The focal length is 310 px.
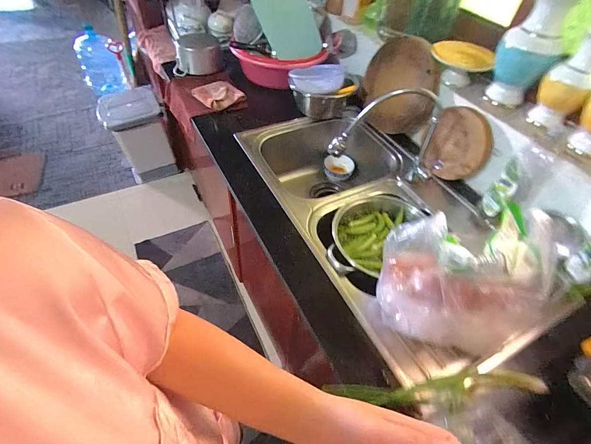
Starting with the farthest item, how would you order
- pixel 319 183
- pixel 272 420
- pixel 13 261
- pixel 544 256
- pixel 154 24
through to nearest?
1. pixel 154 24
2. pixel 319 183
3. pixel 544 256
4. pixel 272 420
5. pixel 13 261

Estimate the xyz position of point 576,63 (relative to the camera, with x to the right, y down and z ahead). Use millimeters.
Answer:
(578, -325, 643)

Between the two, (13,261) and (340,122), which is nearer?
(13,261)

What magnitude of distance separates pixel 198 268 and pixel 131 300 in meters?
1.47

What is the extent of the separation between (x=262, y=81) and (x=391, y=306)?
98.2cm

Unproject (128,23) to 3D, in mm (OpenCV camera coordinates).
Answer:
(-1091, -1299, 2046)

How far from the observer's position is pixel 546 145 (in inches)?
26.32

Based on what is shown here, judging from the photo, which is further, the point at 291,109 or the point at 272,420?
the point at 291,109

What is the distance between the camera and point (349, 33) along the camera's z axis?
1.16 metres

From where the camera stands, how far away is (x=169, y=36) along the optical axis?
1468 mm

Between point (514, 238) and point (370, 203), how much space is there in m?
0.38

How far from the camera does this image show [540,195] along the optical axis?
71.9cm

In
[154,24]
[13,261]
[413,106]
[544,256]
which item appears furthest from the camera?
[154,24]

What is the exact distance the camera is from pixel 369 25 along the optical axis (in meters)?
1.09

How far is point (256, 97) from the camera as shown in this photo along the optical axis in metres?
1.32

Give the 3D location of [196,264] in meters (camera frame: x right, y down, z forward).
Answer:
(-0.524, 0.223, 1.653)

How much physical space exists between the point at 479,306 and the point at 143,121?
5.848ft

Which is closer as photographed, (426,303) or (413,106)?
(426,303)

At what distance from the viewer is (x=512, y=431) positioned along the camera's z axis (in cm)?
49.2

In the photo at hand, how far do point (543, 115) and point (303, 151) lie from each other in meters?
0.73

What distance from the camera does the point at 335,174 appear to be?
1.16 metres

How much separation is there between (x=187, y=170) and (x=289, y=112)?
100.0cm

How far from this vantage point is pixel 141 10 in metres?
1.47
